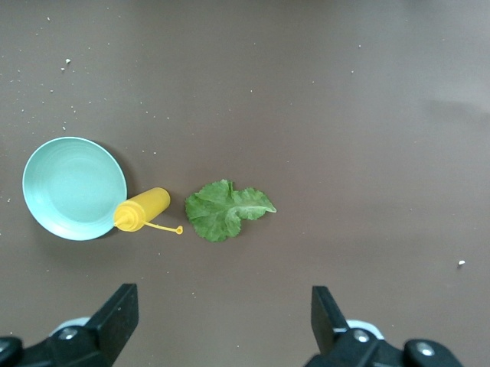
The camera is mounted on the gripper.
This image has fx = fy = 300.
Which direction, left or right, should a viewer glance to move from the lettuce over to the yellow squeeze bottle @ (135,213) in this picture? left
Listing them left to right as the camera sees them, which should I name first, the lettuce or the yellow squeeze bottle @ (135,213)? the yellow squeeze bottle
